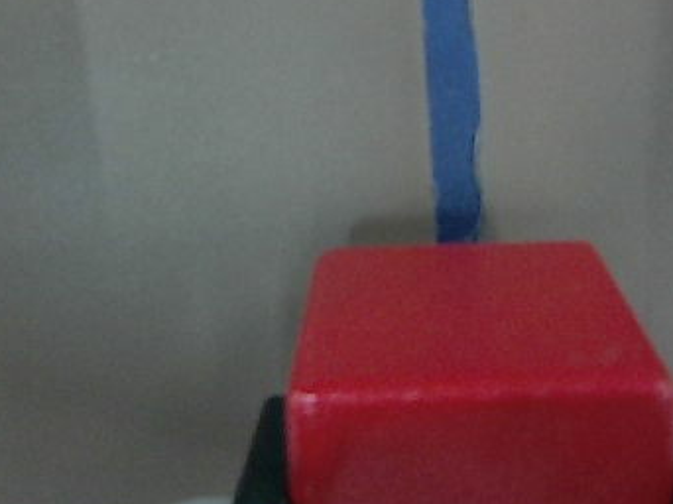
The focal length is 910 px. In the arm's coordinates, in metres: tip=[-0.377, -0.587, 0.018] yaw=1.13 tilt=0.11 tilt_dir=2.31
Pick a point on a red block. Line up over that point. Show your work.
Red block: at (485, 410)
Where the gripper would land: (461, 445)
Gap right in the image: about -0.002 m
Gap up in the image: about 0.020 m
Image right, in the arm's axes = (cos(yaw), sin(yaw)) = (cos(1.13), sin(1.13)) = (0.427, 0.904)
Image up, in the arm's axes = (-sin(yaw), cos(yaw)) = (-0.904, 0.427)
Move = gap right * image right + gap up * image up = -0.002 * (0.427, 0.904) + 0.020 * (-0.904, 0.427) = (-0.019, 0.007) m
Goal = tip + move = (-0.377, -0.587) + (-0.019, 0.007) = (-0.396, -0.580) m
Distance to move = sqrt((-0.019)^2 + 0.007^2) = 0.02025 m
Lined up before the move (within 0.02 m)? 0.02025 >= 0.02, so no
